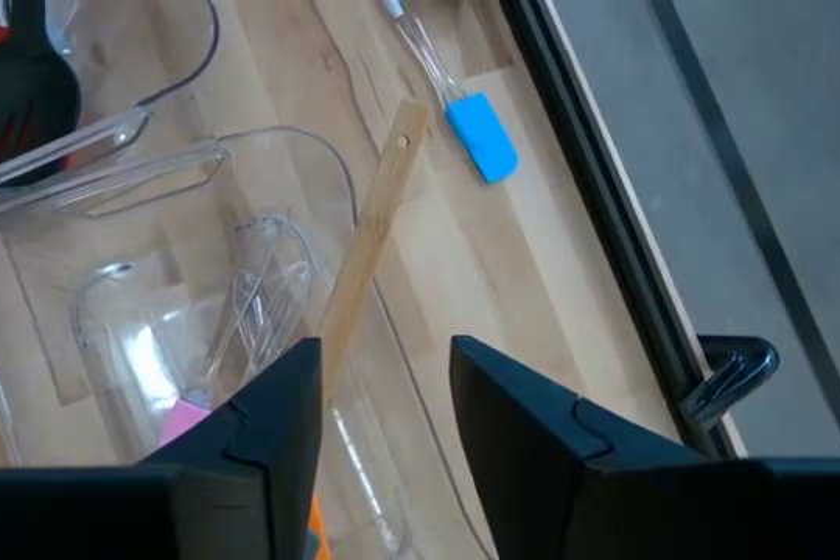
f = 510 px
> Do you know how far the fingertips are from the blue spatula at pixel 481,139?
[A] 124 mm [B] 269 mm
B
